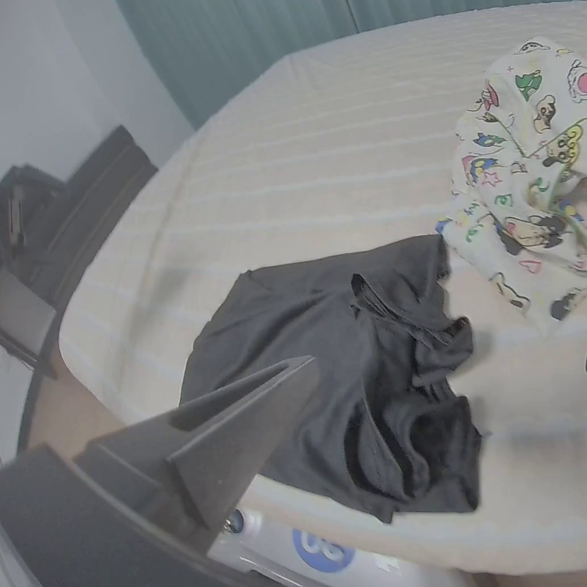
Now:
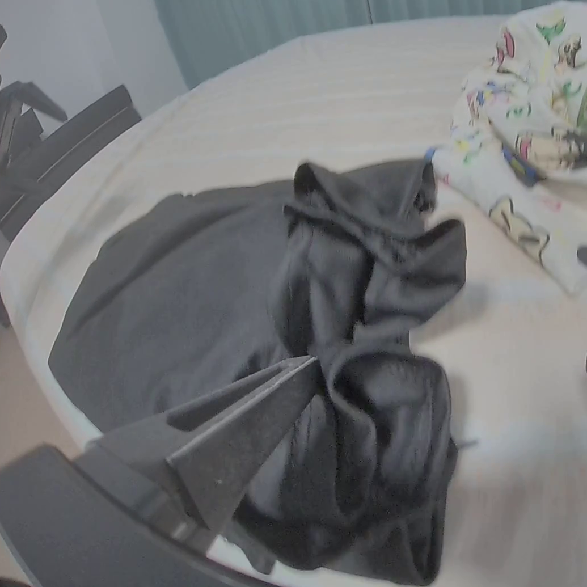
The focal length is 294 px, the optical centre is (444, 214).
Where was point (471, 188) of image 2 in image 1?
[474, 260]
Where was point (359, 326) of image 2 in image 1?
[415, 376]
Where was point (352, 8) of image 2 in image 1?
[335, 18]
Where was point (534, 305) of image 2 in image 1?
[522, 346]
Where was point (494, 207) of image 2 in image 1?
[492, 278]
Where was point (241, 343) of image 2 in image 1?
[347, 397]
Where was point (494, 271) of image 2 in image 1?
[495, 323]
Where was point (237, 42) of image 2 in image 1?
[227, 66]
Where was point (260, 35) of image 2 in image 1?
[247, 56]
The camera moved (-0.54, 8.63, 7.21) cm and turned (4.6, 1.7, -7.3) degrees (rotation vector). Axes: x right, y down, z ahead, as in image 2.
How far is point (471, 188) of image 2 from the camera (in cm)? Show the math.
In image 1: (474, 260)
Lens distortion: small
With the camera's turn undone = (474, 260) rotated by (-4.6, -1.7, 7.3) degrees = (458, 287)
Parallax in y = 287 - 188 = 99 px
Pixels from centre = 287 - 214 = 73 px
Depth = (focal length · move down - pixels from centre · move ahead) / parallax = (294 · 8.63 - 73 · 7.21) / 99 = (2537.22 - 526.33) / 99 = 2010.89 / 99 = 20.3 cm
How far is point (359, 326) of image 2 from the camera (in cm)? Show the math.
In image 1: (415, 376)
Lens distortion: too large to triangulate
Depth by eye ≈ 12.6 cm
